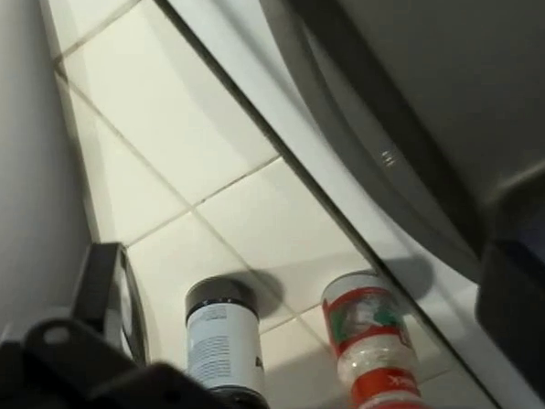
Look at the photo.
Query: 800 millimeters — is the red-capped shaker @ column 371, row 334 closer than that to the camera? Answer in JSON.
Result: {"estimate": true}
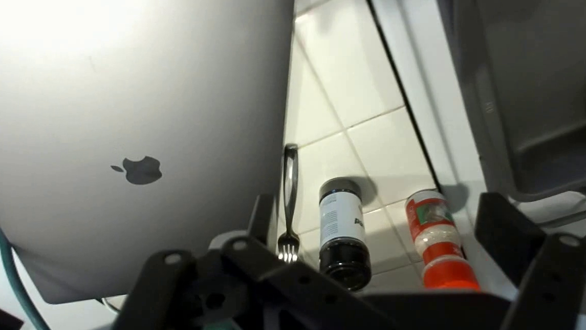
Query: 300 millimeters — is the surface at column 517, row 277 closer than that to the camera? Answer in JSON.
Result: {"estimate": true}
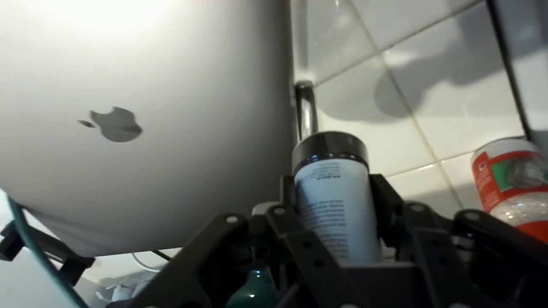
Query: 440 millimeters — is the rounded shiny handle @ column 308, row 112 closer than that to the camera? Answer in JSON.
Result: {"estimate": true}
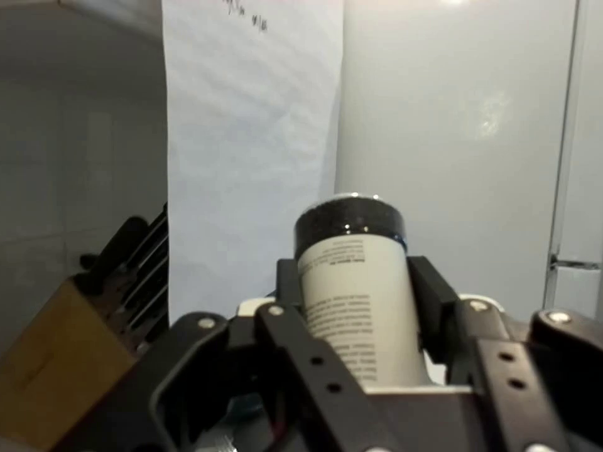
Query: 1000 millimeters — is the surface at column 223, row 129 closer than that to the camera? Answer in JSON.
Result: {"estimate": true}
